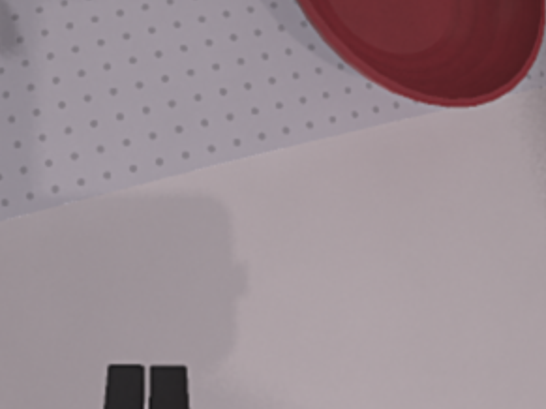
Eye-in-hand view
true distance the spot at pixel <269, 113> to the spot at pixel <226, 36>: 0.032 m
camera-to-spot at pixel <227, 173> distance: 0.189 m
the spot at pixel <269, 113> depth: 0.190 m
depth of the spot at pixel <42, 147>: 0.169 m
the spot at pixel <396, 383> distance from viewpoint: 0.207 m
Euclidean distance the spot at pixel <396, 383> to the spot at pixel <227, 173>: 0.111 m
